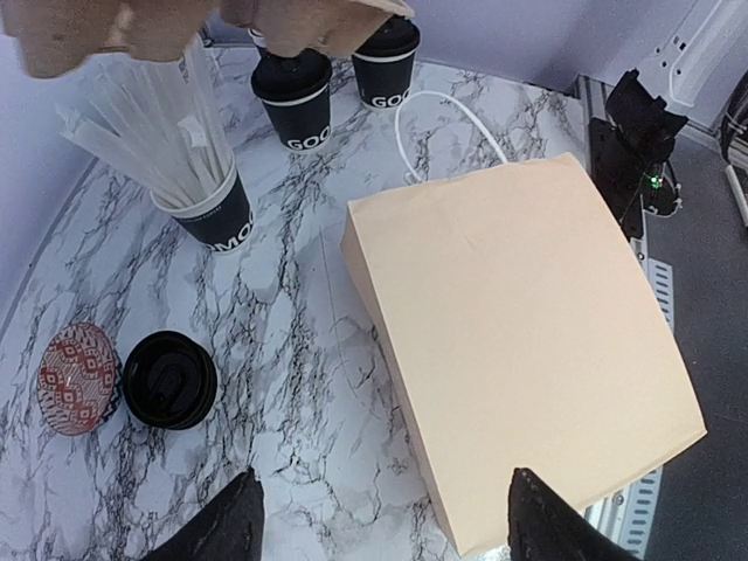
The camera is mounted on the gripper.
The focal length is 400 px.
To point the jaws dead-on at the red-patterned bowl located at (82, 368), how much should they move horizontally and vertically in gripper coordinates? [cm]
33.5 to the left; 13.9 down
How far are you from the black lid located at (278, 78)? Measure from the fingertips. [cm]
39.0
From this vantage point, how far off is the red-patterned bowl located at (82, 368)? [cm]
34.7
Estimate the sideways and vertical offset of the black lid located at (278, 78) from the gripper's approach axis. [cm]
10.7 to the left; 13.4 up
